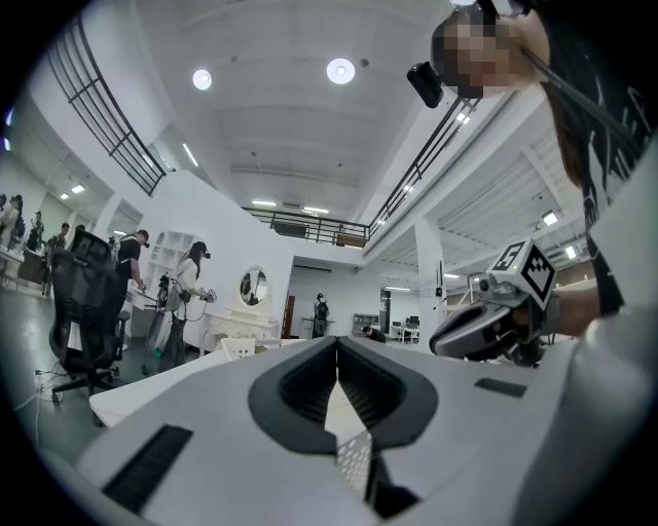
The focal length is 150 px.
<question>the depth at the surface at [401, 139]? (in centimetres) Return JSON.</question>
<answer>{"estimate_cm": 295.7}</answer>
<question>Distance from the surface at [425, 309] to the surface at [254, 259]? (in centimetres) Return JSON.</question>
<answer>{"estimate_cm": 260.4}</answer>
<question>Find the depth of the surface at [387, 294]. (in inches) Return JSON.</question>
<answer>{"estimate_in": 264.7}</answer>
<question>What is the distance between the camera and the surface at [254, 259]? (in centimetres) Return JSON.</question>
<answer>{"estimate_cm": 241.7}</answer>
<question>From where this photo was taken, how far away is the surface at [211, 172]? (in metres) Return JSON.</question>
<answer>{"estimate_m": 4.370}</answer>
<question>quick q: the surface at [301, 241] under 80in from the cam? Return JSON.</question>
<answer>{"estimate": false}</answer>
